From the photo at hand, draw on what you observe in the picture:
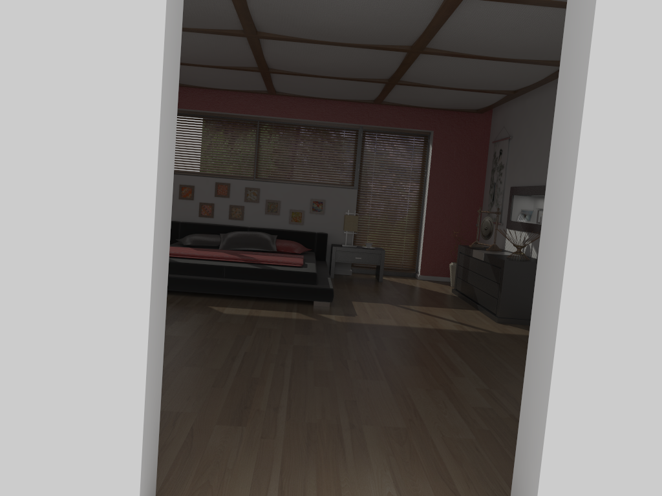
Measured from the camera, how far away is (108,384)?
1671 mm

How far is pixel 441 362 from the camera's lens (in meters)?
3.94

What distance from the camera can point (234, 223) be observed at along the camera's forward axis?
791 cm

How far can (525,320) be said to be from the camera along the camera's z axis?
216 inches

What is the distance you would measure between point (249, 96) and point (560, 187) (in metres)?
6.63

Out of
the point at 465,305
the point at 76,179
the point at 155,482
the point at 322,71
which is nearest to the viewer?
the point at 76,179

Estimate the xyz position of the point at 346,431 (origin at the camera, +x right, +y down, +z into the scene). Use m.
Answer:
(0.07, 0.85, 2.65)

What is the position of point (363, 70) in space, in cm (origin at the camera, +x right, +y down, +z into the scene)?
(32, -175, 565)

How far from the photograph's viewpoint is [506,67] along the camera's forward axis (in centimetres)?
514

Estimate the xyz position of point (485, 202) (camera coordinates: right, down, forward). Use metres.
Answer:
(2.16, -0.64, 8.02)

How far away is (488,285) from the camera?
231 inches

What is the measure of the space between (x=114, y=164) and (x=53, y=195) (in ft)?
0.63

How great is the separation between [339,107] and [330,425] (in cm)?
591

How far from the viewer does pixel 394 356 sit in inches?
158

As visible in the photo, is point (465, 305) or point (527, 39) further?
point (465, 305)

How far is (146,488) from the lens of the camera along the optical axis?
5.85ft

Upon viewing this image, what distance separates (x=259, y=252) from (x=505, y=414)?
13.6 ft

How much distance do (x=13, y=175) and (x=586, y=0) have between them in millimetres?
1723

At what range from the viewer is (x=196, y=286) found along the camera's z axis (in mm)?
5507

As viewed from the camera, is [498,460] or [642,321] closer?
[642,321]

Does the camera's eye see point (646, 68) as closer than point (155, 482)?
Yes

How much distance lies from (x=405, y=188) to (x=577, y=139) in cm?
665

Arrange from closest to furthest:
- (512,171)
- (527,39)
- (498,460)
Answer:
(498,460) < (527,39) < (512,171)
